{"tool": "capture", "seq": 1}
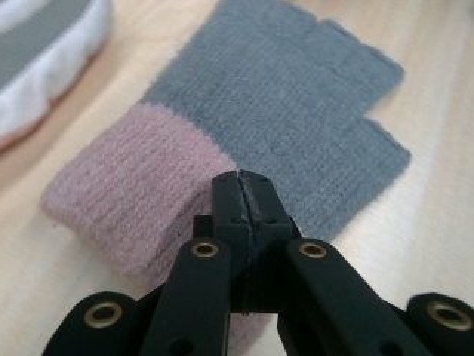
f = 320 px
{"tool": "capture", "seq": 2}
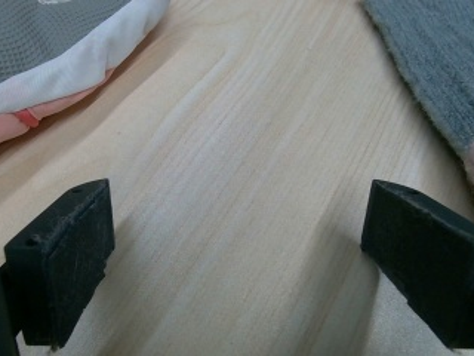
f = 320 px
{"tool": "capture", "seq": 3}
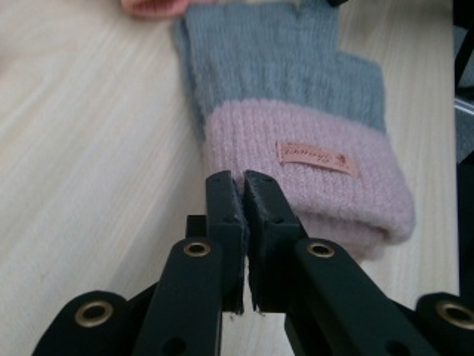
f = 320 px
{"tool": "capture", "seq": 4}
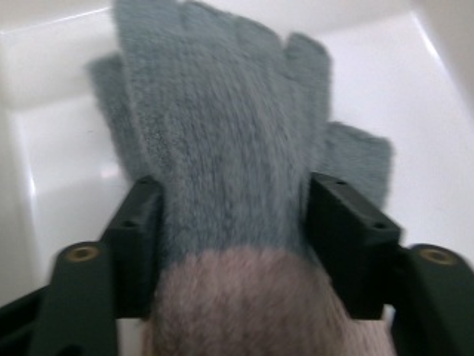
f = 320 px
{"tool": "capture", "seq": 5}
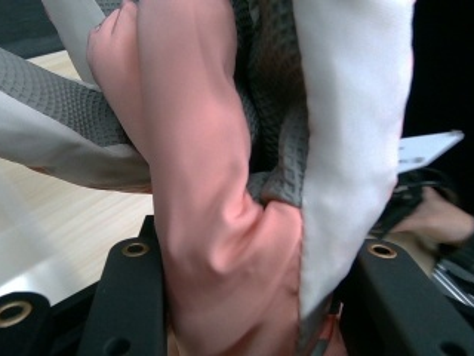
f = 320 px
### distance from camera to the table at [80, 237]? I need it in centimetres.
31.7

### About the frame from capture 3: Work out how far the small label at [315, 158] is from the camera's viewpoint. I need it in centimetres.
11.3

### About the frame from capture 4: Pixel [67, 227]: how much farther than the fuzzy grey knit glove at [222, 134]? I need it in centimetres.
3.9

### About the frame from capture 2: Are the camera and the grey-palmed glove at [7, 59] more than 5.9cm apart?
yes

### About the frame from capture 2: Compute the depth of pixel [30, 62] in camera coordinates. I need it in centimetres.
10.2

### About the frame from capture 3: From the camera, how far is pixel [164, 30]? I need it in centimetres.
20.1

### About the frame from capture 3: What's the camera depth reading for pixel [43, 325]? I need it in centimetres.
11.3

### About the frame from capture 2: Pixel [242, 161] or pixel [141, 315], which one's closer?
pixel [141, 315]

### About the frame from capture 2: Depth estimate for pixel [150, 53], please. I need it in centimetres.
14.1

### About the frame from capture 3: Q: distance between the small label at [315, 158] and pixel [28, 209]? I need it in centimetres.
12.0

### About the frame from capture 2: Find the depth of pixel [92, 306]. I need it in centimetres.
9.1

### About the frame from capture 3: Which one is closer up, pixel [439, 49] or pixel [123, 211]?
pixel [123, 211]

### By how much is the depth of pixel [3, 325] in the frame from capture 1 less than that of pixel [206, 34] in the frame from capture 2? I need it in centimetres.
5.0

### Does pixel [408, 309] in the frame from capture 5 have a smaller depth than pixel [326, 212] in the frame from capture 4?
yes

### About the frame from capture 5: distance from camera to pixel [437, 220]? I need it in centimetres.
44.9

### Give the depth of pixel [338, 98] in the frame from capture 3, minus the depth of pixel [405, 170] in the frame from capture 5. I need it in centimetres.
-23.6

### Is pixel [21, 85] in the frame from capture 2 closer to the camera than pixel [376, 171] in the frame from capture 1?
yes

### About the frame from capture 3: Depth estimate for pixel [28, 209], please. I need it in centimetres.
13.1

